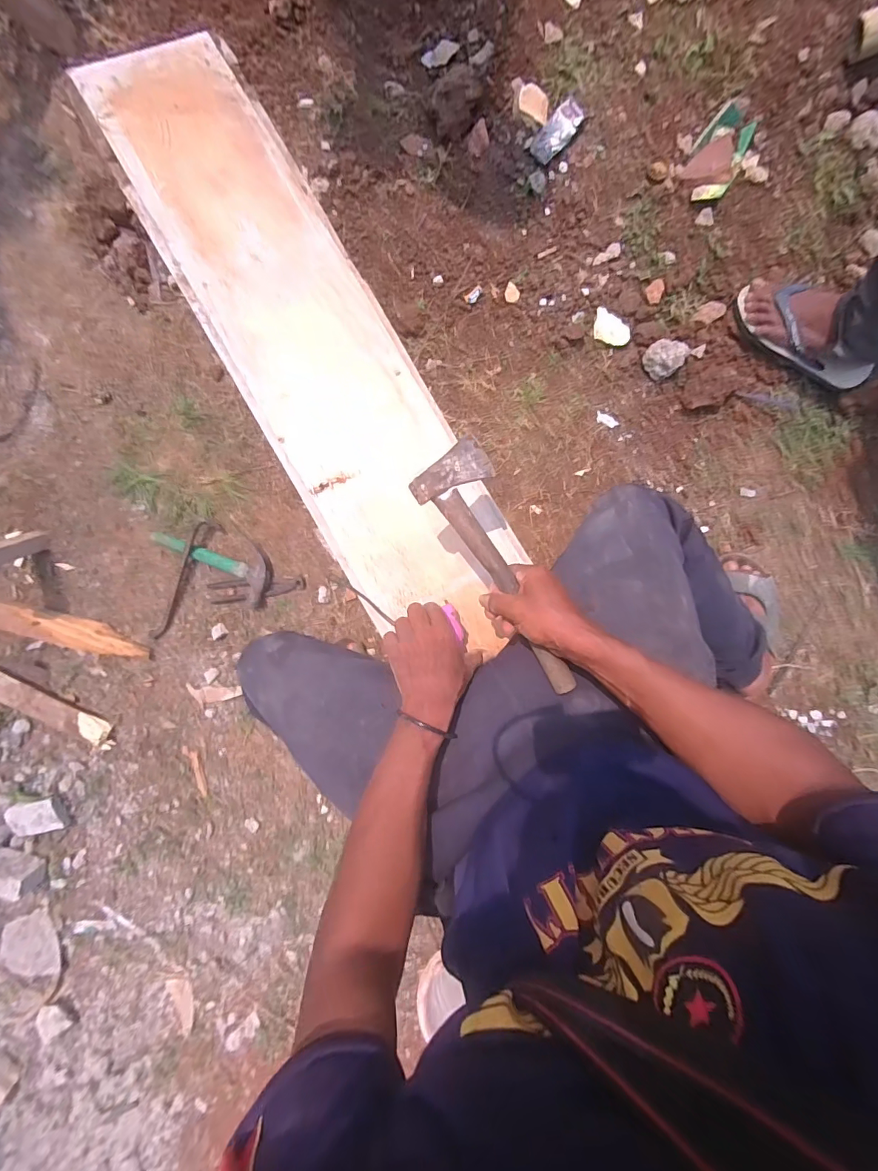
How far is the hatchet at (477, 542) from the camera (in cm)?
51.9
